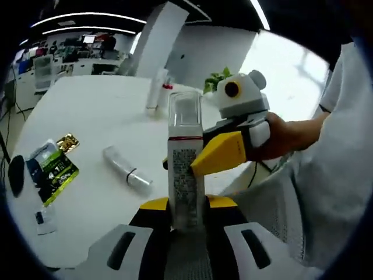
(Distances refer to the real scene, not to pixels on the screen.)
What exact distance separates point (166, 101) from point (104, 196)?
384mm

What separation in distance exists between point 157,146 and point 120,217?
21.0cm

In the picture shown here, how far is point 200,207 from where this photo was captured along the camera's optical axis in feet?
0.293

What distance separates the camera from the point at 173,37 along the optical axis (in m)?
2.197

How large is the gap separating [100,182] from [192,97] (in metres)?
0.216

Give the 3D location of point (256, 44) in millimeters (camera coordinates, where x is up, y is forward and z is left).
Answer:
(1994, 1703, -1404)

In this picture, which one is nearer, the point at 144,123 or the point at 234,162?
the point at 234,162

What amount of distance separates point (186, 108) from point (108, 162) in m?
0.199

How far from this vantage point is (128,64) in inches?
63.70

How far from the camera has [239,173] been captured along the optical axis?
358 millimetres

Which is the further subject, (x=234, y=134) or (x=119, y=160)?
(x=119, y=160)

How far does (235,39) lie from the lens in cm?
194.4

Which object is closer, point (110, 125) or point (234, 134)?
point (234, 134)

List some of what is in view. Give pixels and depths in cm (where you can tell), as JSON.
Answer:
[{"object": "white table", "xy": [94, 110], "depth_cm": 33.9}, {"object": "silver tube", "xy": [127, 169], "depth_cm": 19.8}, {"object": "pump bottle", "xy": [186, 169], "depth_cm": 9.0}, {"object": "small gold packet", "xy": [69, 141]}, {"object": "green sachet", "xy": [55, 169]}]

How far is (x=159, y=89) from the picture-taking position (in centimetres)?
40.4

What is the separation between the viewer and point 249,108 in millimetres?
154

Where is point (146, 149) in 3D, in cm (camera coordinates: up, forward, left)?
(-2.2, 30.1, 10.9)

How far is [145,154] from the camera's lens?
0.286m
